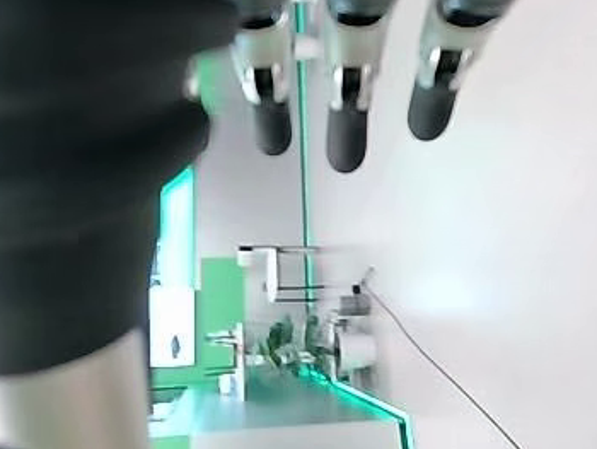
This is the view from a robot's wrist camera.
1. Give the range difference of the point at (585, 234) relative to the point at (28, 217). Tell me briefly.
Something like 1.33 metres.
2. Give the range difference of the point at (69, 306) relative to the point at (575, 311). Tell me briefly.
Something like -1.33 metres.
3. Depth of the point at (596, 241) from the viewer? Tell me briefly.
The camera is 1.35 metres from the point at (596, 241).
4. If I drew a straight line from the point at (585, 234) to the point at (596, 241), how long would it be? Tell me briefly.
The distance is about 0.04 metres.
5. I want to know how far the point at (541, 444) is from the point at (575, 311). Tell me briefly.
Somewhere around 0.41 metres.
